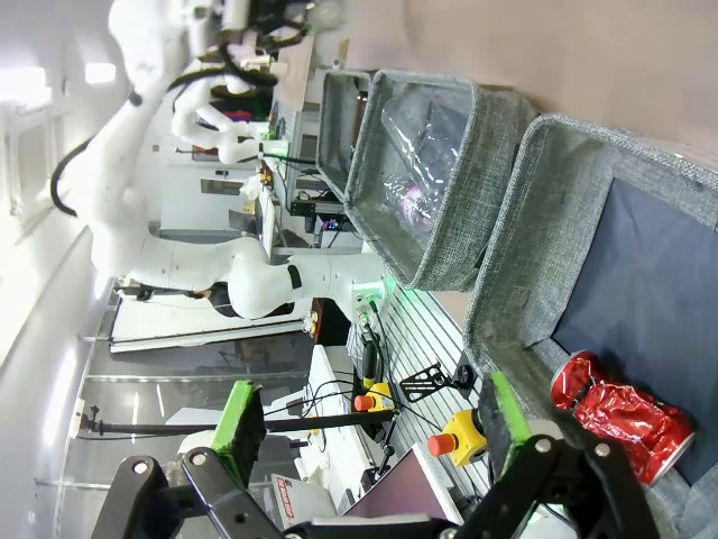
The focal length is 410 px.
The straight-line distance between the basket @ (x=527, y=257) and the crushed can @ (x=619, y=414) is 0.166 metres.
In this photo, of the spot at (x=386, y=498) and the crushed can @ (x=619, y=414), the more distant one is the spot at (x=386, y=498).
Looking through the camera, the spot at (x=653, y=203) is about 0.249 metres away.
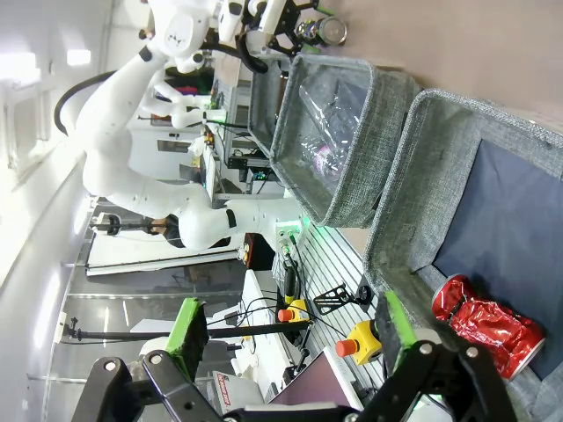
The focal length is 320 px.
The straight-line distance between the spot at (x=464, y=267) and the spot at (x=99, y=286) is 3.889 metres.
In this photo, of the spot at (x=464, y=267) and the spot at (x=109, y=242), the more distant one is the spot at (x=109, y=242).
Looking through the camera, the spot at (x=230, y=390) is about 0.975 metres away.
